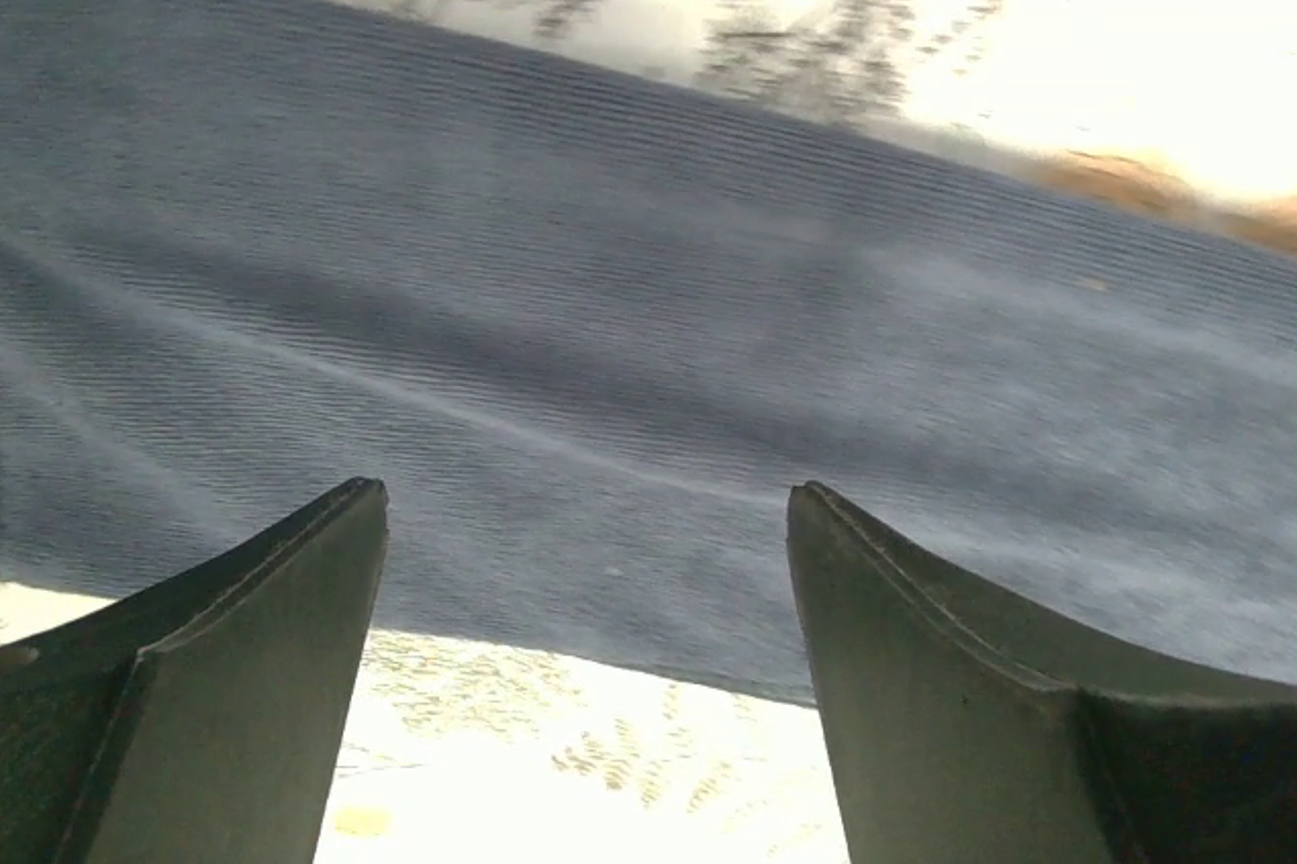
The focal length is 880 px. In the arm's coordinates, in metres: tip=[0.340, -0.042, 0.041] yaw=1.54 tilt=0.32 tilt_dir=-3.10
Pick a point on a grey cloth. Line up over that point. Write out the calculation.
Grey cloth: pixel (333, 242)
Spot straight below the gripper: (593, 378)
Offset right in the image ≈ -0.050 m
Offset up in the image ≈ 0.029 m
Image right, in the arm's axes = (cos(yaw), sin(yaw)) = (cos(1.54), sin(1.54)) = (0.031, 1.000)
Image up, in the arm's axes = (-sin(yaw), cos(yaw)) = (-1.000, 0.031)
Move = offset right * image right + offset up * image up = -0.050 * (0.031, 1.000) + 0.029 * (-1.000, 0.031) = (-0.031, -0.049) m
Target = tip + move = (0.340, -0.042) + (-0.031, -0.049) = (0.309, -0.091) m
Distance to move = sqrt((-0.031)^2 + (-0.049)^2) = 0.058 m
Lined up before the move (within 0.02 m)? 0.058 >= 0.02, so no
